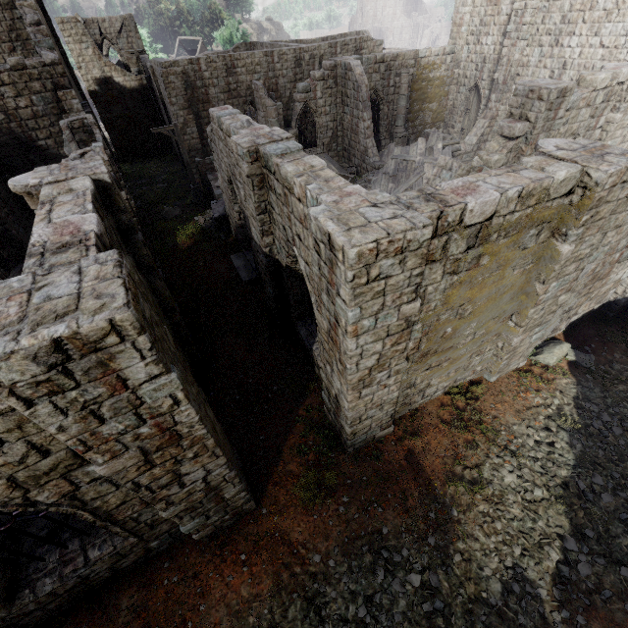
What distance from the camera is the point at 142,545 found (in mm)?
6301

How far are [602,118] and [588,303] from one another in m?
8.38

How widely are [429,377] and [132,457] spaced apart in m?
6.41

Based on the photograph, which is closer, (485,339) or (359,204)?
(359,204)

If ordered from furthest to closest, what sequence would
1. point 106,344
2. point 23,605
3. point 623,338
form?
point 623,338, point 23,605, point 106,344

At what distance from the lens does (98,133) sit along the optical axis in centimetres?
1373

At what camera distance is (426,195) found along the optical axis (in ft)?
16.0

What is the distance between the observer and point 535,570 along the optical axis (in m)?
6.03

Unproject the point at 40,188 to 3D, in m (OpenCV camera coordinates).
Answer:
(-4.97, -2.27, 5.71)

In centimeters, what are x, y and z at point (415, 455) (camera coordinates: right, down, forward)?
(253, 353, 783)

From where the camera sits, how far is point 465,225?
4.89 metres

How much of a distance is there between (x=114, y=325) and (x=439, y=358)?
21.7ft

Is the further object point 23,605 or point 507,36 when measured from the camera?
point 507,36

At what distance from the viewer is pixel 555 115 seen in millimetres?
10742

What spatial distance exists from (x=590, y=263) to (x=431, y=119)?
74.2ft

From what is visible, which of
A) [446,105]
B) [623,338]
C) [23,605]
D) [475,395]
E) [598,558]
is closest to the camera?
[23,605]

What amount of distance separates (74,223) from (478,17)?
28704 mm

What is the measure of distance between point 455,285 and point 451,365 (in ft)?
9.70

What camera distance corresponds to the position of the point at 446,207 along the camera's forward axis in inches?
180

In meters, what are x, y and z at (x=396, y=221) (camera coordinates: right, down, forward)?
(1.13, -1.26, 4.26)

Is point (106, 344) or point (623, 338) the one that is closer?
point (106, 344)

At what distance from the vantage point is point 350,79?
19531mm

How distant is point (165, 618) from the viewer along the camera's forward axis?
6039 mm
